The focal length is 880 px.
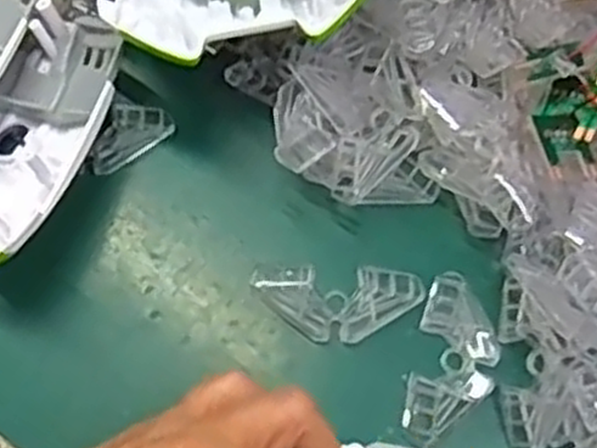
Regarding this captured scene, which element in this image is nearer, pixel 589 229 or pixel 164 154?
pixel 589 229

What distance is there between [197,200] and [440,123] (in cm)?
10.2

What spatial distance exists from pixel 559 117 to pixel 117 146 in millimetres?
174

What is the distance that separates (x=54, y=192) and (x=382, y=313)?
0.432ft

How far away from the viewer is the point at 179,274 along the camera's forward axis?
13.61 inches

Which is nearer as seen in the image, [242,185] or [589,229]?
[589,229]

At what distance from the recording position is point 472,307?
0.343 meters

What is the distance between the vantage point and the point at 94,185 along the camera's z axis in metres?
0.354

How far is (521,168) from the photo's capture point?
333 millimetres

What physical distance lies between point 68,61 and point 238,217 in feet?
0.304

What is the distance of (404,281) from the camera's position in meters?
0.347

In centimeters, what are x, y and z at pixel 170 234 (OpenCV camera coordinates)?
(-5.1, 0.4, 35.0)

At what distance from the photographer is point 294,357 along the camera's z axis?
0.338m

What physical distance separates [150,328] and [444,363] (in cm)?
11.4

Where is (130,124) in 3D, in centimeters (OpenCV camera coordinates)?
(-6.9, -4.1, 36.0)

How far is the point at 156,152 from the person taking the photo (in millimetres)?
361

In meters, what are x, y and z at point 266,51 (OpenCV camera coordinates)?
(-0.013, -0.072, 0.366)

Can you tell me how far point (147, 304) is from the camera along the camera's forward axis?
1.120 feet

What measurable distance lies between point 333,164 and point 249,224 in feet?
0.143

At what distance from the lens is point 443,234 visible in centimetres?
36.1
